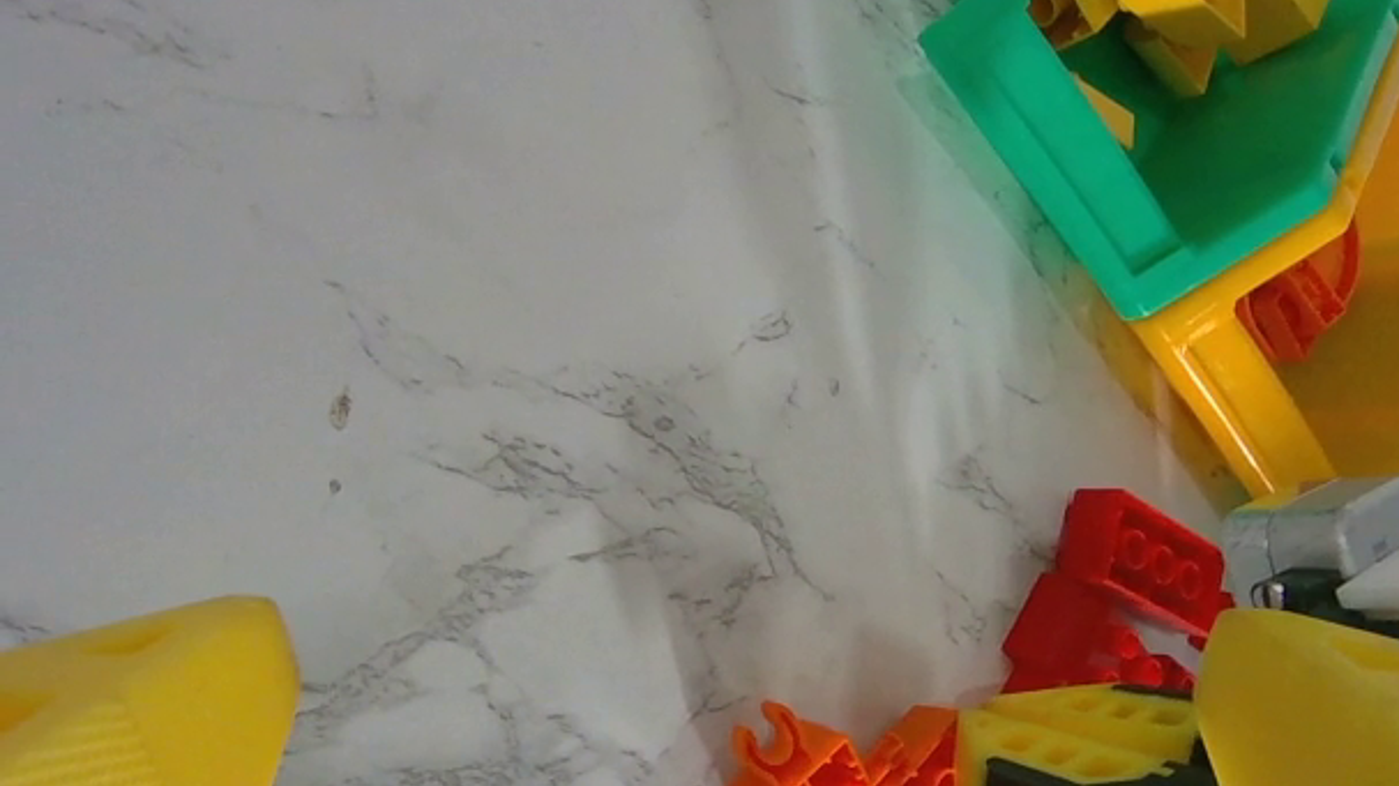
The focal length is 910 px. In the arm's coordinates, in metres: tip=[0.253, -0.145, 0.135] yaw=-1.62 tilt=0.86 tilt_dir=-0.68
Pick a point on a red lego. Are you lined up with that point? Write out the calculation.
Red lego: at (1123, 549)
Spot straight below the gripper: (424, 565)
Offset right in the image ~ 0.216 m
Offset up in the image ~ -0.001 m
Image right, in the arm's axes = (cos(yaw), sin(yaw)) = (cos(-1.62), sin(-1.62)) = (-0.049, -0.999)
Image up, in the arm's axes = (-sin(yaw), cos(yaw)) = (0.999, -0.049)
Move = offset right * image right + offset up * image up = 0.216 * (-0.049, -0.999) + (-0.001) * (0.999, -0.049) = (-0.012, -0.216) m
New position = tip + move = (0.253, -0.145) + (-0.012, -0.216) = (0.241, -0.361) m
Length of the move = sqrt((-0.012)**2 + (-0.216)**2) = 0.216 m
Lined up (within 0.02 m)? 0.216 >= 0.02, so no
